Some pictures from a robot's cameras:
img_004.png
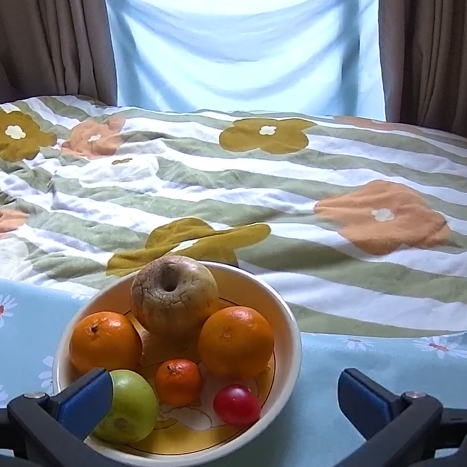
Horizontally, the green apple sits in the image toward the left.
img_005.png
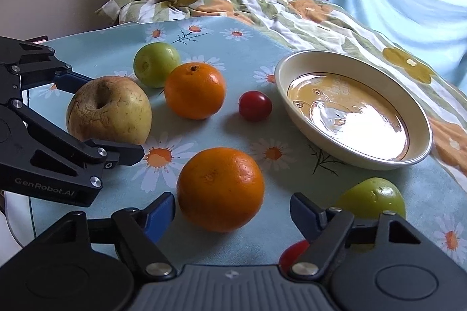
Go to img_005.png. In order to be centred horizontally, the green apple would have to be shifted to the right.
